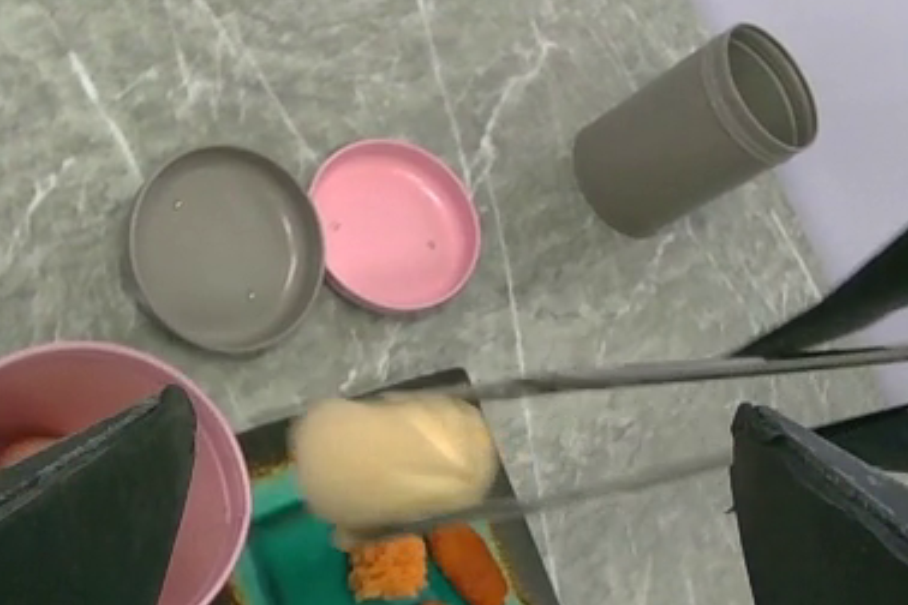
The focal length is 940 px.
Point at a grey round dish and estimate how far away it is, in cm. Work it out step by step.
Position in the image: (224, 241)
Edges: (225, 147), (225, 351)
Size in pixels = 351 - 147 = 204 px
Physical size: about 11.2 cm
Depth = focal length * physical size / size in pixels = 940 * 11.2 / 204 = 51.6 cm
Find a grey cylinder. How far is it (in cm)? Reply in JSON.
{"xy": [726, 116], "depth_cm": 63.6}
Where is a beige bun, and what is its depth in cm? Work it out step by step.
Position in the image: (399, 457)
Edges: (297, 465), (496, 457)
Size in pixels = sqrt((496 - 297)^2 + (465 - 457)^2) = 199 px
Physical size: about 5.0 cm
Depth = focal length * physical size / size in pixels = 940 * 5.0 / 199 = 23.6 cm
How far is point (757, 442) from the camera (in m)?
0.136
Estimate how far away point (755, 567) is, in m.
0.135
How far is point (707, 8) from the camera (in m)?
0.991
